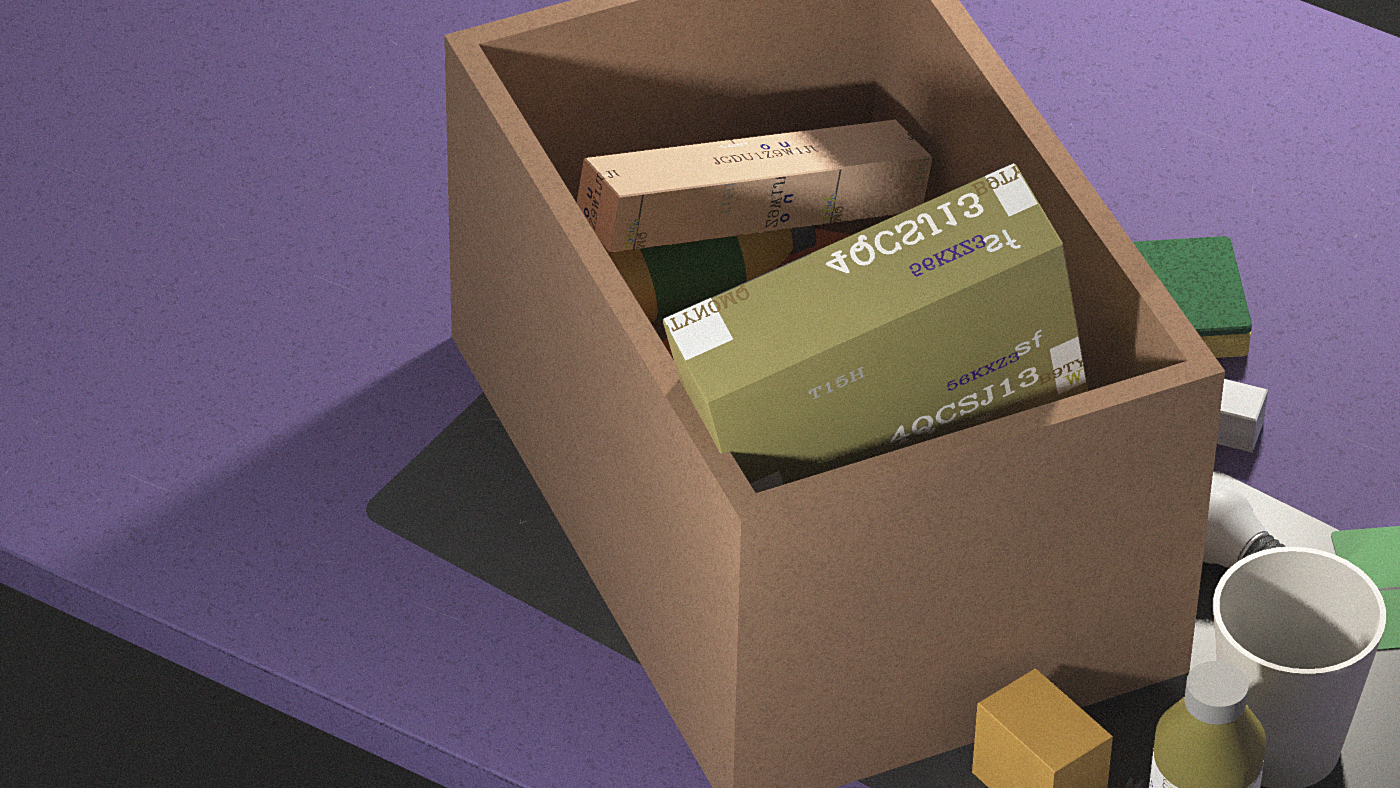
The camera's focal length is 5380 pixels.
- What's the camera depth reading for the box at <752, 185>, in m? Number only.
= 2.82
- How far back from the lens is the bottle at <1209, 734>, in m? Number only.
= 2.62
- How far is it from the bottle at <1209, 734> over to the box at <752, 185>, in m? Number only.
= 0.41
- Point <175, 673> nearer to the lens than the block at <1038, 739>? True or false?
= False
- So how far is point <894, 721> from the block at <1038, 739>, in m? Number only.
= 0.08
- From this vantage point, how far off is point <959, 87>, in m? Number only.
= 2.83
